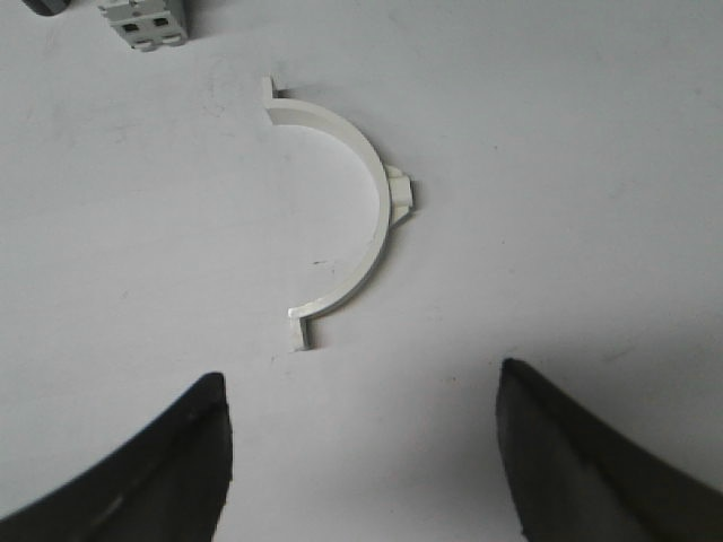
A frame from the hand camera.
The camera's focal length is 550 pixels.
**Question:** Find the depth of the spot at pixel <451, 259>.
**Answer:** 30.3 centimeters.

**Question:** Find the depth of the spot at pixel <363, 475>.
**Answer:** 28.3 centimeters.

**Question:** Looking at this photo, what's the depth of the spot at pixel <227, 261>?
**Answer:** 31.1 centimeters.

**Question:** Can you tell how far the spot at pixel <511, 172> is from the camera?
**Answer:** 31.1 centimeters.

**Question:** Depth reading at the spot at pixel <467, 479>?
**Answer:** 28.0 centimeters.

